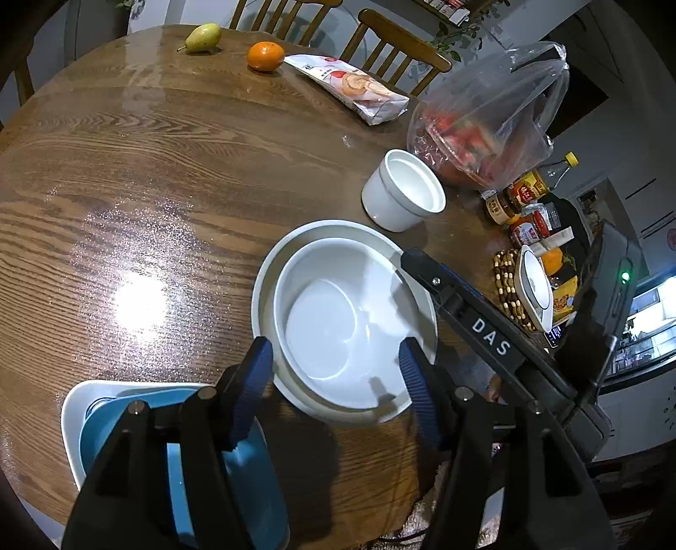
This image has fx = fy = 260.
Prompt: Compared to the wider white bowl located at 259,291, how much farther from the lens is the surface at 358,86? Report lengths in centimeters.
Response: 18.3 cm.

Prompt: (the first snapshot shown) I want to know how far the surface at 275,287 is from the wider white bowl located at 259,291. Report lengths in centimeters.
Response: 1.1 cm.

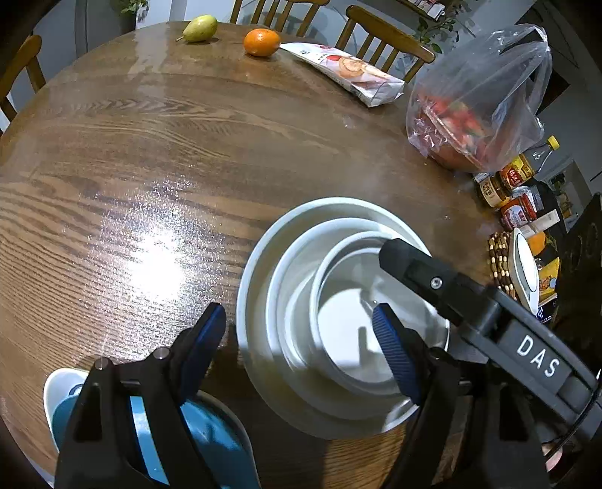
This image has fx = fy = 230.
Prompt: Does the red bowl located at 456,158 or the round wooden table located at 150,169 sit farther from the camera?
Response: The red bowl.

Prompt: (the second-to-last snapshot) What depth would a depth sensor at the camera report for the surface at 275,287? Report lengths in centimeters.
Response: 14.5 cm.

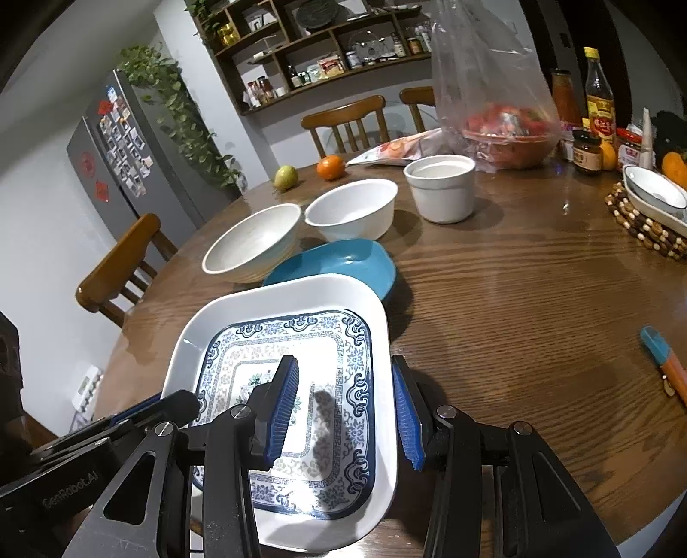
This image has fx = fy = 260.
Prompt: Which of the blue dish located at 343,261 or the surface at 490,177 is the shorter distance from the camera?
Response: The blue dish located at 343,261.

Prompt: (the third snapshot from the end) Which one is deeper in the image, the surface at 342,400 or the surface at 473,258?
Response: The surface at 473,258.

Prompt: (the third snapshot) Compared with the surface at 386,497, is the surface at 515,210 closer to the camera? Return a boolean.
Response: False

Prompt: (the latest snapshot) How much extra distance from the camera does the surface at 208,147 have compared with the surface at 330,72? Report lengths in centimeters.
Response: 25.6 cm.

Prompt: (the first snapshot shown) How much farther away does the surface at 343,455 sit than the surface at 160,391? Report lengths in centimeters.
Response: 6.0 cm.

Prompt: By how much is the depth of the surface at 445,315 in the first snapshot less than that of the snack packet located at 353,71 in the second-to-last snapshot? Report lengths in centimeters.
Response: 15.9 cm.

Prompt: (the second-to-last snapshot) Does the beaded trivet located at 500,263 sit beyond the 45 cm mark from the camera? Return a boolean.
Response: False

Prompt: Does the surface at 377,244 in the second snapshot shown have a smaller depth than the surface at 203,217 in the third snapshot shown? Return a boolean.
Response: True

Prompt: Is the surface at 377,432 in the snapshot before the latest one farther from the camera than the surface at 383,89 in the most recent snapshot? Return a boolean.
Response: False

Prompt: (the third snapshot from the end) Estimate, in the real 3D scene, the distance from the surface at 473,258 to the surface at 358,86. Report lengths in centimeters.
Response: 32.5 cm.

